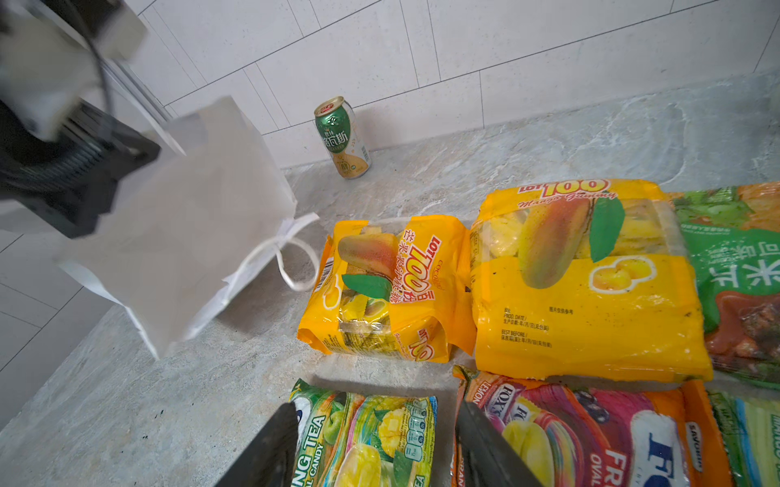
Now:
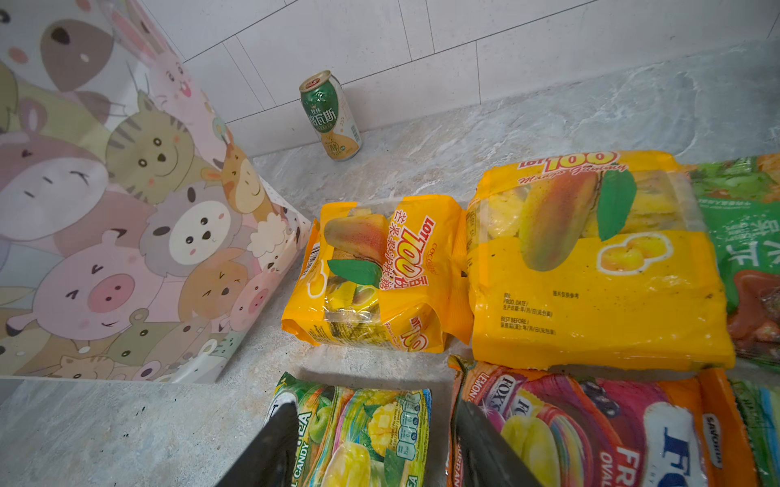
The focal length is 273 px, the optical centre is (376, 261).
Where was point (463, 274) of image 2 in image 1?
[467, 289]
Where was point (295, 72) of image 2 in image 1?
[309, 97]
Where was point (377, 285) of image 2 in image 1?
[387, 298]
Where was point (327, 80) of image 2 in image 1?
[340, 106]
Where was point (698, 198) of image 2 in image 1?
[682, 224]
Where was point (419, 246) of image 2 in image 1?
[426, 263]
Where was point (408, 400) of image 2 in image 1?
[416, 406]
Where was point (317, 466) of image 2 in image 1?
[331, 466]
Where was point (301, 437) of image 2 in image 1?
[315, 439]
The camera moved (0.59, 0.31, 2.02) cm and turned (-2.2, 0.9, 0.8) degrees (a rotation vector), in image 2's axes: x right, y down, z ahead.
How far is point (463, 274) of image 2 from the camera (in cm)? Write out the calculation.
In image 1: (467, 289)
Lens distortion: small
With the camera's turn undone = (467, 289) rotated by (2.2, -0.9, -0.8) degrees = (462, 277)
Shift in y = 277 - 274 = 3 px, too small to triangulate
Depth ≈ 25.2 cm
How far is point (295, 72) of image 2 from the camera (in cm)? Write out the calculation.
In image 1: (309, 97)
Lens distortion: small, but non-square pixels can throw off triangulation
Depth ≈ 50.3 cm
